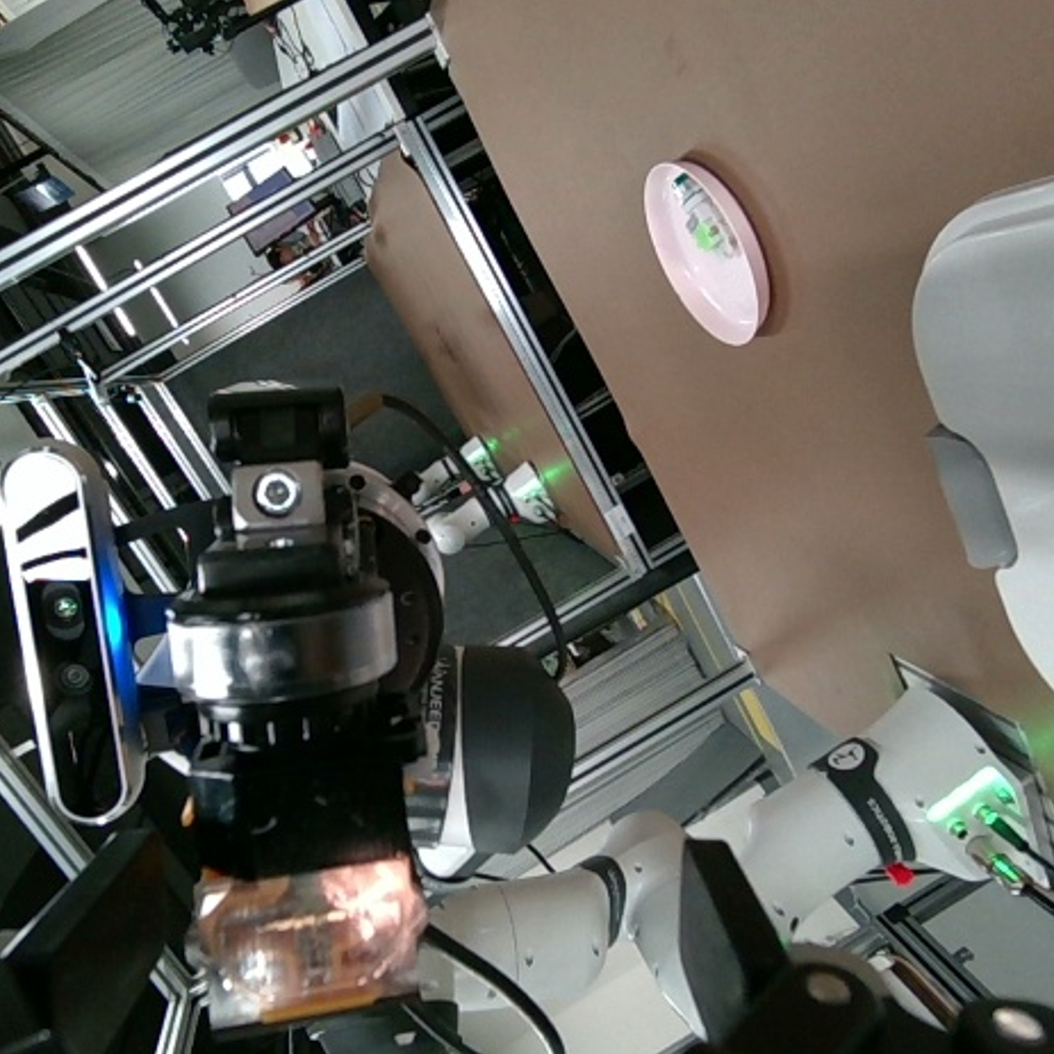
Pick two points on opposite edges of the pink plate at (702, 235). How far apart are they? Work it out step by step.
Actual span ~ 18.1 cm
Edge pixels: (664, 162), (752, 337)
Span in the image = sqrt((752 - 664)**2 + (337 - 162)**2) = 196 px
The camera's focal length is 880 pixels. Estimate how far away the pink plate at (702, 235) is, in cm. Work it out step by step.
Depth = focal length * actual span / span in the image = 880 * 18.1 / 196 = 81.3 cm
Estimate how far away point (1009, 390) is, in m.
0.317
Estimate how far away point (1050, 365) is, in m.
0.292
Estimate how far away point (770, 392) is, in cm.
90.0
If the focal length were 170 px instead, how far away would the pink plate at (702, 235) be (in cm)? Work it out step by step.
Depth = focal length * actual span / span in the image = 170 * 18.1 / 196 = 15.7 cm
